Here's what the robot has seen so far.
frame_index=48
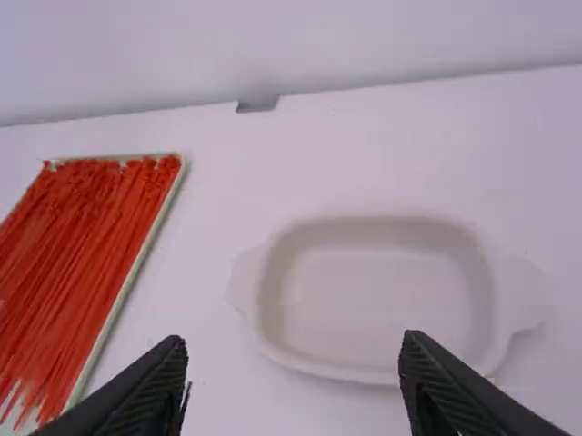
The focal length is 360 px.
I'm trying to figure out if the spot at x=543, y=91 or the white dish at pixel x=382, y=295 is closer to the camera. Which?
white dish at pixel x=382, y=295
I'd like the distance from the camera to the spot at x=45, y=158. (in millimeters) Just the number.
600
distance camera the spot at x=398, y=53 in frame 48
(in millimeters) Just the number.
471
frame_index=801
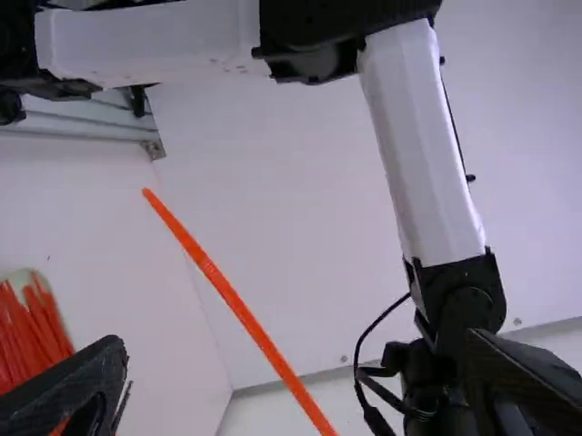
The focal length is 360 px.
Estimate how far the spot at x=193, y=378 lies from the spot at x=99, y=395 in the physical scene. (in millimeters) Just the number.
752
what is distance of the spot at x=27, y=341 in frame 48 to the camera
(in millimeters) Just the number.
375
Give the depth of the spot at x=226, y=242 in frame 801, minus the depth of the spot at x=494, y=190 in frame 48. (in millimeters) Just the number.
490
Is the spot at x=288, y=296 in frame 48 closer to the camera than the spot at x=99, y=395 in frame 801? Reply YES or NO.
NO
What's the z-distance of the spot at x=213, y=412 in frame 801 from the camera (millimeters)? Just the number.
799
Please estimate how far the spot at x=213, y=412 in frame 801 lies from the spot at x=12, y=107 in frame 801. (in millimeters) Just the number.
701
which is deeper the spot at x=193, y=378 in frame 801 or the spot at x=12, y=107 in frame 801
spot at x=193, y=378 in frame 801
